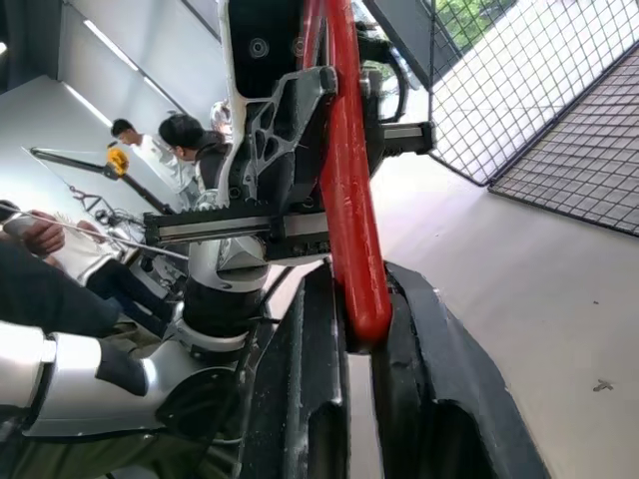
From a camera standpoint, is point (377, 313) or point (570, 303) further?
point (570, 303)

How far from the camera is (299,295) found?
79mm

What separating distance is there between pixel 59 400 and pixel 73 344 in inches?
1.51

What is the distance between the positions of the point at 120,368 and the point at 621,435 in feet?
0.97

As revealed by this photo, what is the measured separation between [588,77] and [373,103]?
398 millimetres

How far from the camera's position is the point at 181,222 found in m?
0.13

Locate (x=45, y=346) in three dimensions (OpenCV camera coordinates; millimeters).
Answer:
(-179, 71, 257)

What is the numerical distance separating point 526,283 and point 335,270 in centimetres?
23.4

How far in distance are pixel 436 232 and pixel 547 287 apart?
140mm

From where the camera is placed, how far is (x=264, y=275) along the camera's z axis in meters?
0.29

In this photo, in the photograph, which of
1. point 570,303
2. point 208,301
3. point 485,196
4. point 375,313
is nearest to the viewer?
point 375,313

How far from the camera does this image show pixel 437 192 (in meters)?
0.43

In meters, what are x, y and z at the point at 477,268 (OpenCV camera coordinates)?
(0.129, 0.023, 0.311)

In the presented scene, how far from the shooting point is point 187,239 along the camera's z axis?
13.0cm

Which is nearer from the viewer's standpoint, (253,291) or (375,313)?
(375,313)

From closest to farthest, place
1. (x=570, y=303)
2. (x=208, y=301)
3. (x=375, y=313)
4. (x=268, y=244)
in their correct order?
(x=375, y=313), (x=268, y=244), (x=570, y=303), (x=208, y=301)

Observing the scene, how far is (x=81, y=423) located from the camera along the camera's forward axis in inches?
10.09

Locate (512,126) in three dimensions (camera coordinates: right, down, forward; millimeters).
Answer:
(203, -117, 402)

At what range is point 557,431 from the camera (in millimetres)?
193

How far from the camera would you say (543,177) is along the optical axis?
0.33m

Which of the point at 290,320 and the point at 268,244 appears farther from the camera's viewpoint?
the point at 268,244

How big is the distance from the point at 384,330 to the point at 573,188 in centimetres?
29.2

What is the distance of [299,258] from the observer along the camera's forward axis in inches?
5.75
